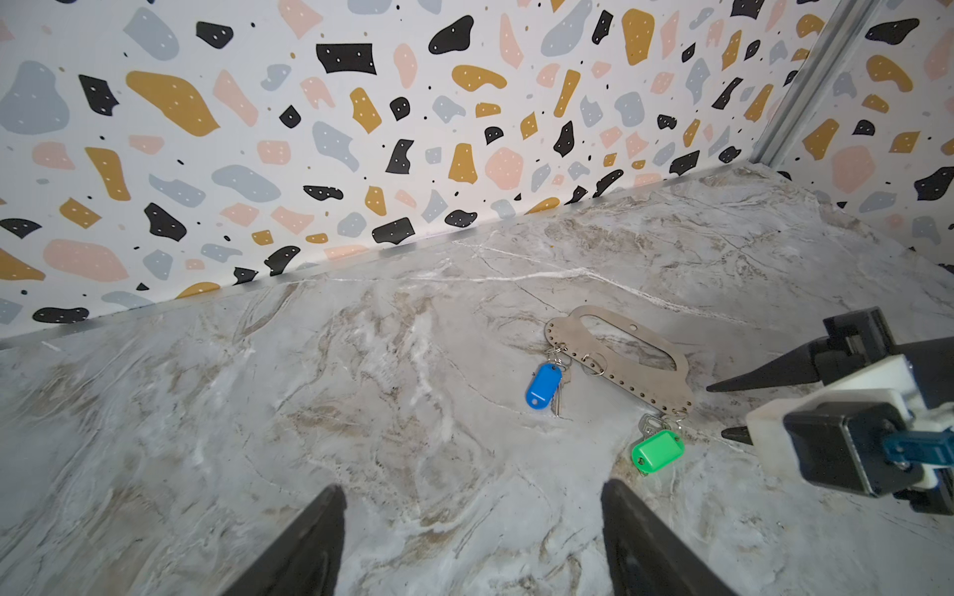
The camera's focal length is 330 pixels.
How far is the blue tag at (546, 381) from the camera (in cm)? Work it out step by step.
Actual size ≈ 4.6 cm
Edge pixels: (533, 408), (555, 365)
Apparent size = √((555 - 533)² + (408 - 365)²) = 48 px
Depth = focal length × actual size / apparent size = 330 × 4.6 / 48 = 31.6 cm
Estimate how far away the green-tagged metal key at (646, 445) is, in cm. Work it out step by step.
Actual size ≈ 4.2 cm
Edge pixels: (631, 456), (671, 430)
Apparent size = √((671 - 631)² + (456 - 430)²) = 48 px
Depth = focal length × actual size / apparent size = 330 × 4.2 / 48 = 28.9 cm
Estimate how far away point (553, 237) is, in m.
0.465
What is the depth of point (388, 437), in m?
0.299
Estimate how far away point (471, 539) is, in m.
0.251
